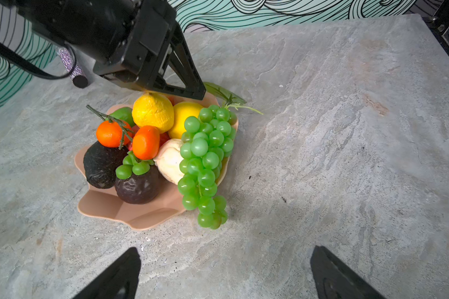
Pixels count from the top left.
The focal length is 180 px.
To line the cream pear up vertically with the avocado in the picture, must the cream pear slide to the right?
no
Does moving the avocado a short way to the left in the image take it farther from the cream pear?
yes
